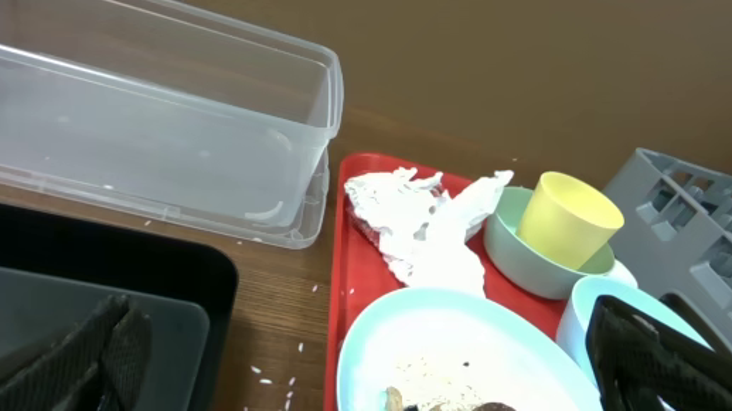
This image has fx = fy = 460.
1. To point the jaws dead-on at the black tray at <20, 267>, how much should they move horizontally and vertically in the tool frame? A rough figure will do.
It's 20 cm to the left and 10 cm down.
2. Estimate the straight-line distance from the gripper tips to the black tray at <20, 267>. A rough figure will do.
Close to 27 cm.
